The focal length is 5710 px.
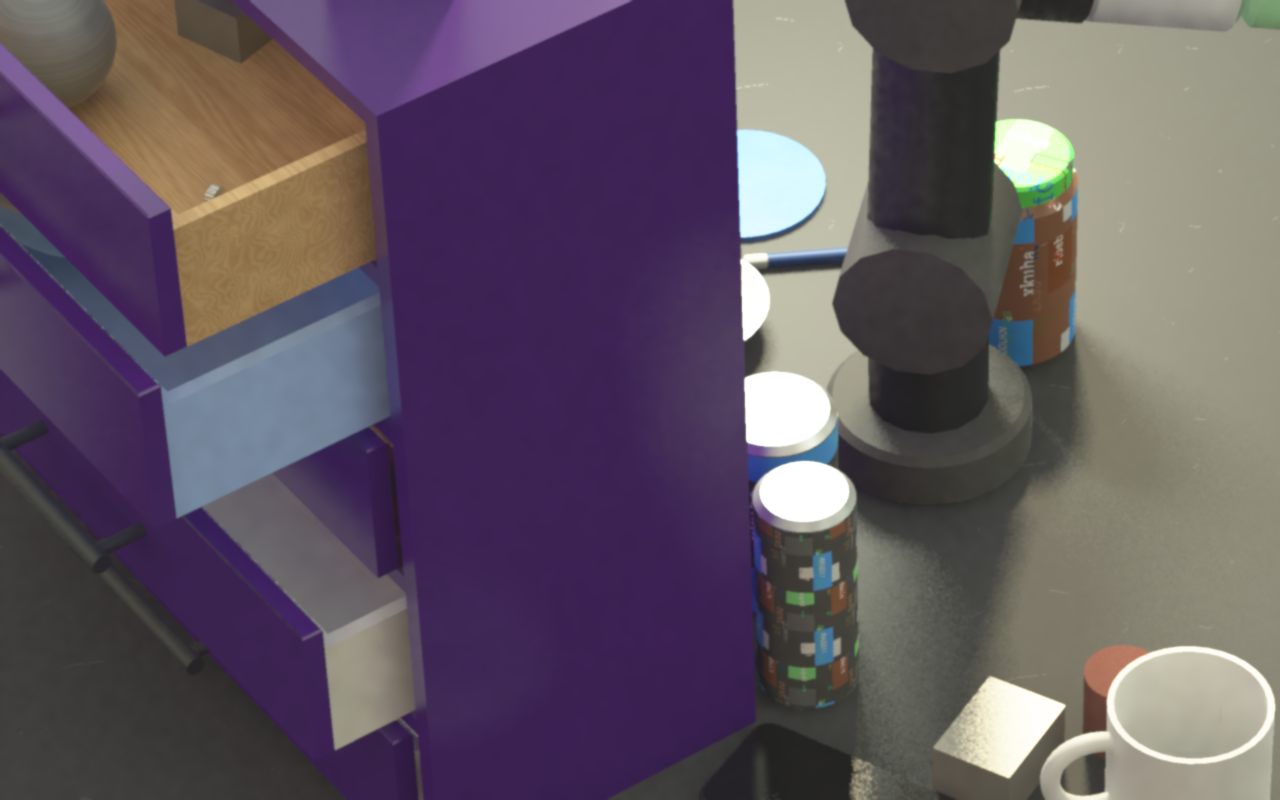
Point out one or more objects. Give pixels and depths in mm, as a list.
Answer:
- can (806, 585): 2927 mm

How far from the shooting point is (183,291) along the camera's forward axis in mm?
2591

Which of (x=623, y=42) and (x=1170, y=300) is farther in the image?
(x=1170, y=300)

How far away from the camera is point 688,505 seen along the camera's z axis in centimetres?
285.7

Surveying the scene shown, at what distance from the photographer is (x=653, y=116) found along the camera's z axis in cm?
268.5

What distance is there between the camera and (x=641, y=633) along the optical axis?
2.890 m

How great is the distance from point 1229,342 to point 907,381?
224mm

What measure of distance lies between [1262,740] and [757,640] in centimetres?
28.4

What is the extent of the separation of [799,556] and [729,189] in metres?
0.250

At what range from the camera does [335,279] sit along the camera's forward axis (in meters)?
2.791

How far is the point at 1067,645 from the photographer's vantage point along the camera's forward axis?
9.911ft

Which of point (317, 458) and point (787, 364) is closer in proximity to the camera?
point (317, 458)

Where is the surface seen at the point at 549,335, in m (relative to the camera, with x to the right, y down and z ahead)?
(-0.043, -0.031, 2.726)

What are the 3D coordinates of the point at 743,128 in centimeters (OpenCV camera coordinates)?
(6.1, -16.0, 336.0)

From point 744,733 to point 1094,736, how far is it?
20.5 cm

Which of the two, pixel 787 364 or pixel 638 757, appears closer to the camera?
pixel 638 757

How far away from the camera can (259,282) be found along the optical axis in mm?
2616

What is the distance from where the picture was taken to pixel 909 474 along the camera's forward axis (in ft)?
10.134
